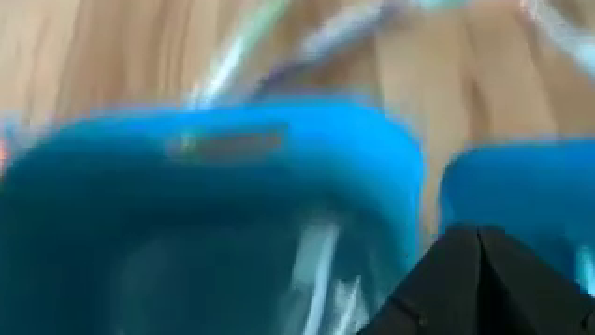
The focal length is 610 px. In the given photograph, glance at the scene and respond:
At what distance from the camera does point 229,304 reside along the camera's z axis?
0.265 meters

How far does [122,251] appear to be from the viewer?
10.63 inches

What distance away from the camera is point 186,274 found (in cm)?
27.3

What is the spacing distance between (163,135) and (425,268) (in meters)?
0.166

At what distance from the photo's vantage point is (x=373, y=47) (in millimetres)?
338

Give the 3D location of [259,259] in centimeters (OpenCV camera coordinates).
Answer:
(-1.5, 4.0, 27.3)

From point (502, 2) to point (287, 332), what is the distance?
231 mm

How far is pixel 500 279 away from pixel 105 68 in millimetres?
297

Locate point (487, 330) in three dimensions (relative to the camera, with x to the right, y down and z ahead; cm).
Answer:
(2.7, 2.4, 8.5)

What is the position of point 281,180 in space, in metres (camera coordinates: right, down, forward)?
(-0.005, 0.005, 0.257)

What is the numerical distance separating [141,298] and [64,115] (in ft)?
0.361

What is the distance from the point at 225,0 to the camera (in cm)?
36.1

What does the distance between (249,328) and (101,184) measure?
0.265 ft

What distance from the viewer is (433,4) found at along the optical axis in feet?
1.148

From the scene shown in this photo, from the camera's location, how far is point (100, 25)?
356 millimetres

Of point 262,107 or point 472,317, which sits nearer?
point 472,317

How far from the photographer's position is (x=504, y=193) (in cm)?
24.2

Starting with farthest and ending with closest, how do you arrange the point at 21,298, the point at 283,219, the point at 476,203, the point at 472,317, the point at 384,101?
1. the point at 384,101
2. the point at 283,219
3. the point at 476,203
4. the point at 21,298
5. the point at 472,317

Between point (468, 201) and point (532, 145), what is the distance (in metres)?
0.035

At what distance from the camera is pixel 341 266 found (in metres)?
0.264

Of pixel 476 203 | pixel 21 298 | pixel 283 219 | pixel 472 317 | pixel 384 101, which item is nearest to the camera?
pixel 472 317

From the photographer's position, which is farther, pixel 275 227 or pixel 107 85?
pixel 107 85

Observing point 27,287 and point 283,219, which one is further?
point 283,219
